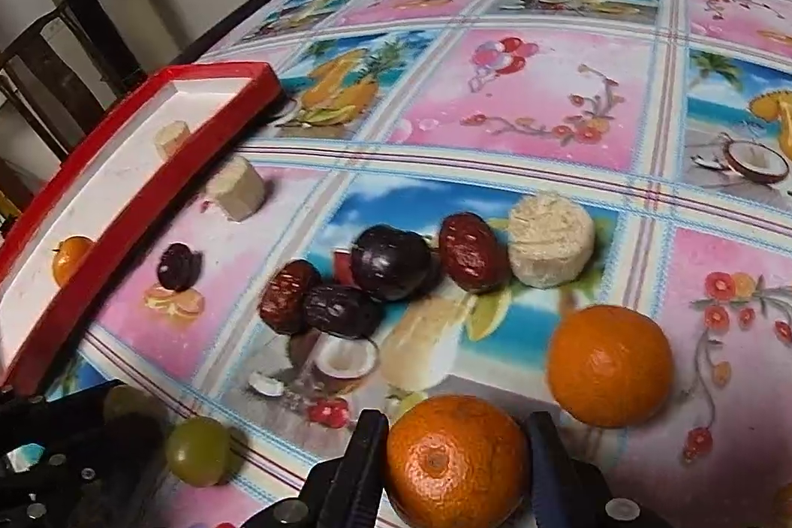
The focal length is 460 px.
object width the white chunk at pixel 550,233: 1.1 inches
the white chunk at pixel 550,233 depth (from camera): 5.9 inches
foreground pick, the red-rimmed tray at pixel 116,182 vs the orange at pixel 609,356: the orange
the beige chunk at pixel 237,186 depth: 8.1 inches
